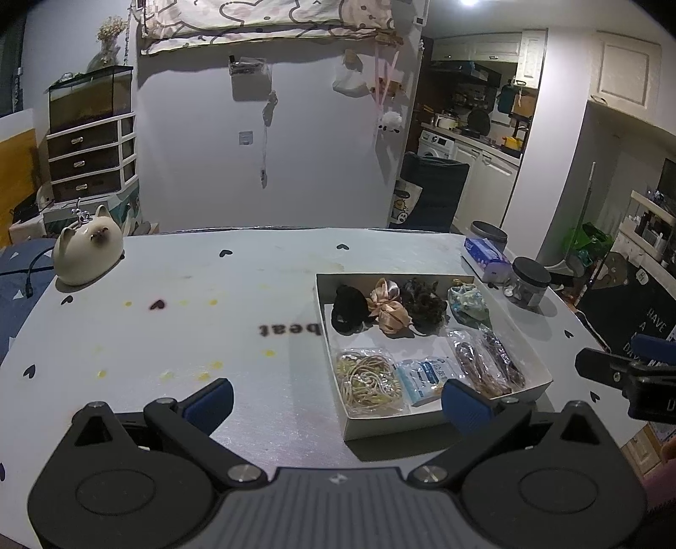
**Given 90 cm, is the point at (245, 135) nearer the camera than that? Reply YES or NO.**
NO

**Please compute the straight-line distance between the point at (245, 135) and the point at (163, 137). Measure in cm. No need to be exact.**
Best guess: 35 cm.

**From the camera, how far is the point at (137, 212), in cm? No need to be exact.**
Somewhere near 110 cm.

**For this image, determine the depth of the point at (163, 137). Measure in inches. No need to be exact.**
It's roughly 39 in from the lens.

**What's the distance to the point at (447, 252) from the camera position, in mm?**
I'd say 752 mm.

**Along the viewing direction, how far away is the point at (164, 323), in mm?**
It's roughly 447 mm from the lens.

